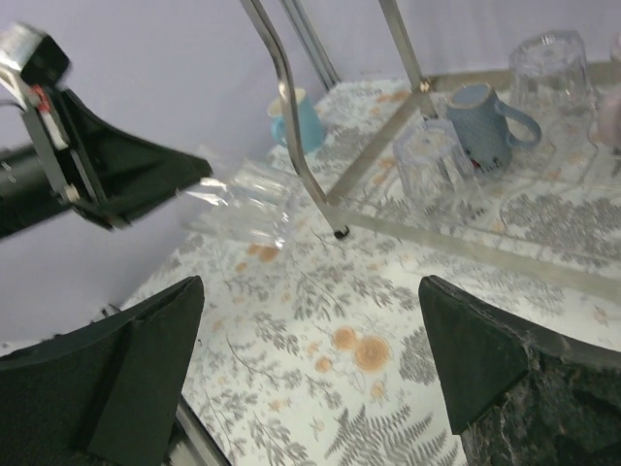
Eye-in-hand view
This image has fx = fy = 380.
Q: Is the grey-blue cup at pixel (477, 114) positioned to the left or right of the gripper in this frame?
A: Going by the photo, right.
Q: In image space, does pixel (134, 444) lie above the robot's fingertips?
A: No.
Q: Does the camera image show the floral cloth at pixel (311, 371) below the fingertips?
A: Yes.
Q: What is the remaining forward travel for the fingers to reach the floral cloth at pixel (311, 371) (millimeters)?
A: 78 mm more.
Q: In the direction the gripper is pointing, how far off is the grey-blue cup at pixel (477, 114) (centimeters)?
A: 26.6 cm forward.
